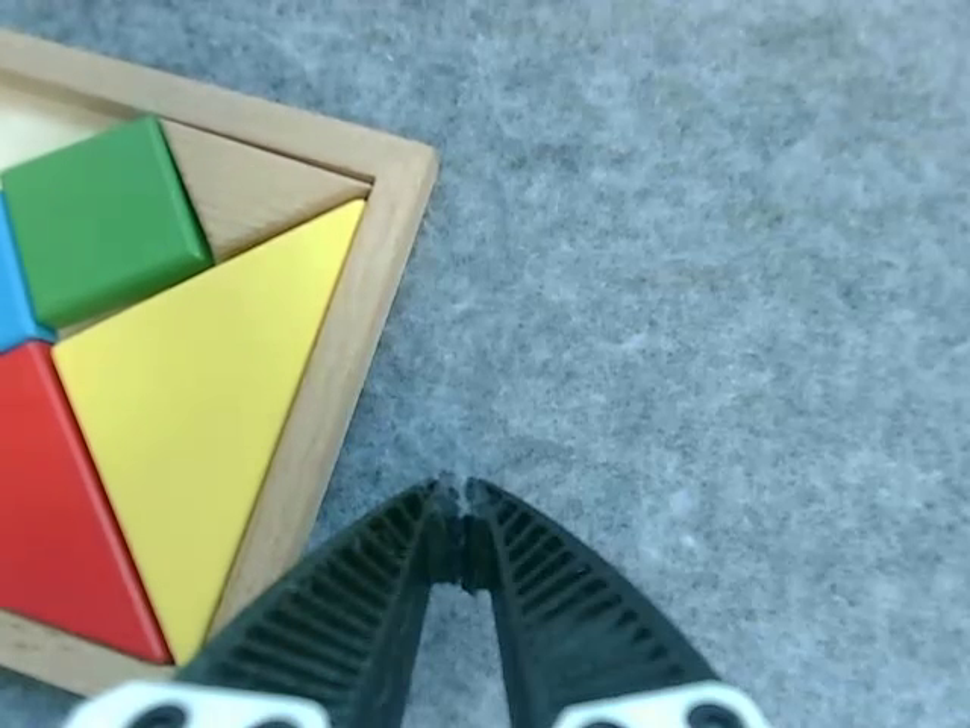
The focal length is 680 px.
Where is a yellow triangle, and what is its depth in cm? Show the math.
Pixel: (179, 385)
Opposite edges: (53, 351), (277, 435)
Span in pixels = √((277 − 53)² + (435 − 351)²) = 239 px
Actual span ≈ 4.8 cm
Depth = focal length × actual span ÷ span in pixels = 680 × 4.8 ÷ 239 = 13.7 cm
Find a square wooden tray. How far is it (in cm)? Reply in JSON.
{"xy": [79, 84], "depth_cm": 14.7}
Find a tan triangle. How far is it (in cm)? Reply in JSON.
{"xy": [250, 193], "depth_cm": 14.1}
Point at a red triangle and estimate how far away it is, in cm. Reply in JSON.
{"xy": [68, 577], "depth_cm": 12.6}
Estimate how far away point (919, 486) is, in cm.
13.6
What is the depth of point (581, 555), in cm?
10.2
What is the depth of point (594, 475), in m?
0.137
